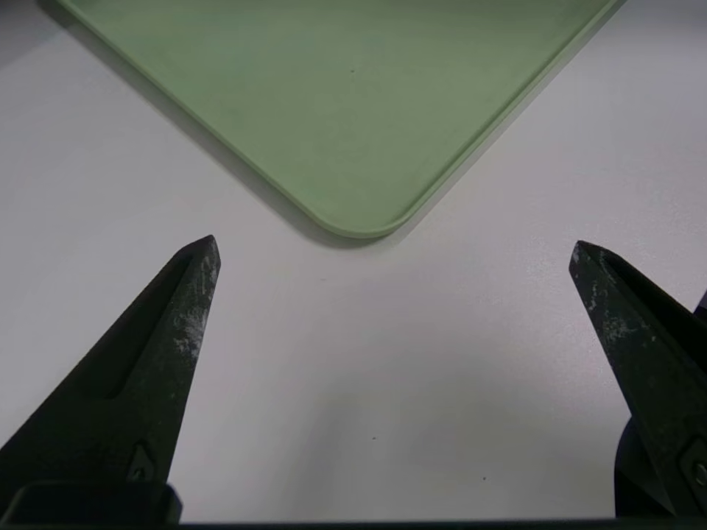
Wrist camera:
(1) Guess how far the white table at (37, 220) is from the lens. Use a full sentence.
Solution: From the lens, the white table at (37, 220) is about 9.3 inches away.
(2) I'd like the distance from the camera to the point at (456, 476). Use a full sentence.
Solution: The distance between the lens and the point at (456, 476) is 8.1 inches.
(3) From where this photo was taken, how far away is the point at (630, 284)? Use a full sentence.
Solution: From the viewpoint of this photo, the point at (630, 284) is 3.9 inches away.
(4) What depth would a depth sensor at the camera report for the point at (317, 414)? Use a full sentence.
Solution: The z-distance from the camera to the point at (317, 414) is 8.3 inches.
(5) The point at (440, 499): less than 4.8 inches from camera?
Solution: No.
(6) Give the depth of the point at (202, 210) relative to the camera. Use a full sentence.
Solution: The distance between the camera and the point at (202, 210) comes out to 9.6 inches.
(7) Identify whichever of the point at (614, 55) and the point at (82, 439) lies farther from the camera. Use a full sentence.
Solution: Given the point at (614, 55) and the point at (82, 439), the farther one from the lens is the point at (614, 55).
